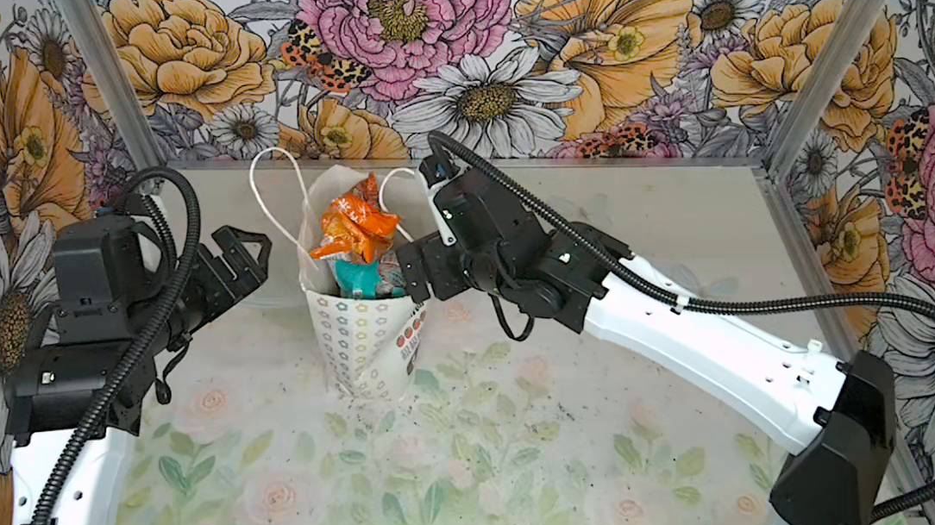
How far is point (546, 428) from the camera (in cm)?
91.1
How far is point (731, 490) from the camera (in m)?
0.860
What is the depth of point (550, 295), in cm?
53.1
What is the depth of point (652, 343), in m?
0.512
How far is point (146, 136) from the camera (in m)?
1.204
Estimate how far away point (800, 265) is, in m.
1.113
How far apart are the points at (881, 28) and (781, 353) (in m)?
0.769
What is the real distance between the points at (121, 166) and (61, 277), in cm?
76.4
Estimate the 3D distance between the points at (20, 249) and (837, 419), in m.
0.951
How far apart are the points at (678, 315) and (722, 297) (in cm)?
62.0
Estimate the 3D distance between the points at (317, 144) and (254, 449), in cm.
58.1
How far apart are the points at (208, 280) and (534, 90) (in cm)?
72.5
